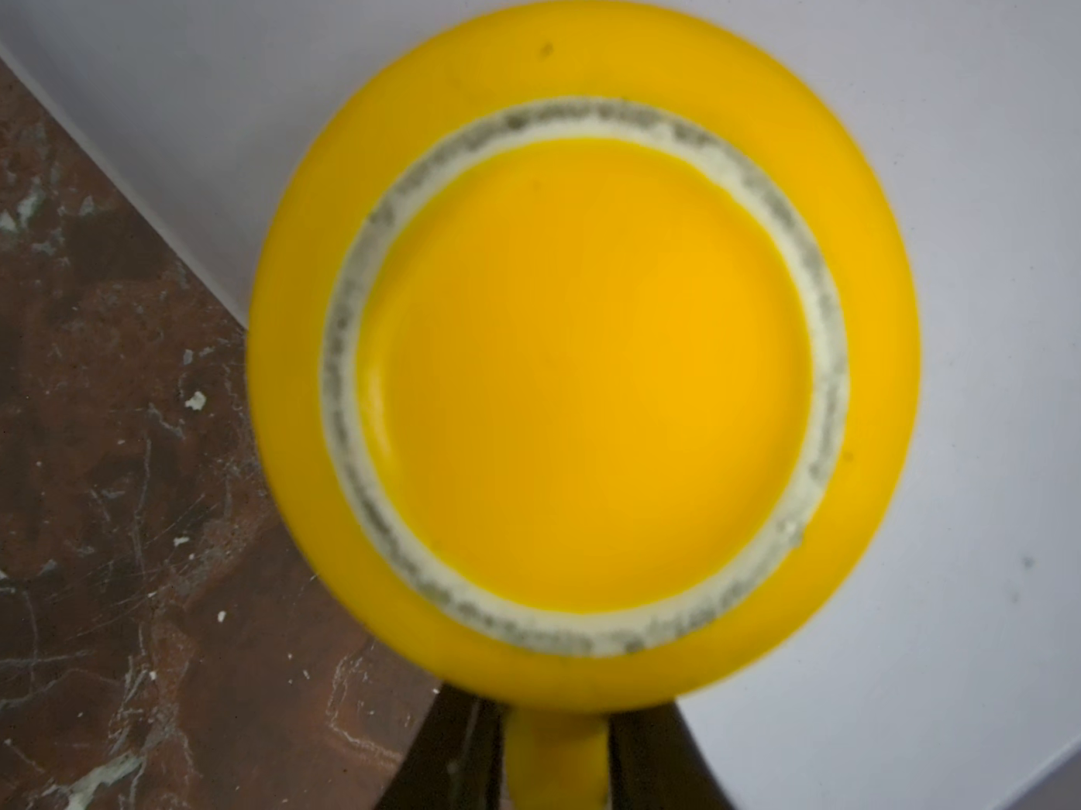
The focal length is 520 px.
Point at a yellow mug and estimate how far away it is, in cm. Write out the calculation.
Position in the image: (586, 340)
Edge pixels: (324, 581), (847, 133)
Size in pixels = √((847 - 324)² + (581 - 133)²) = 689 px
Real size ≈ 7.6 cm
Distance from the camera = focal length · real size / size in pixels = 520 · 7.6 / 689 = 5.7 cm
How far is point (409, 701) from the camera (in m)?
0.166
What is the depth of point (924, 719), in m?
0.159
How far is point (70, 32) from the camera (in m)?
0.144
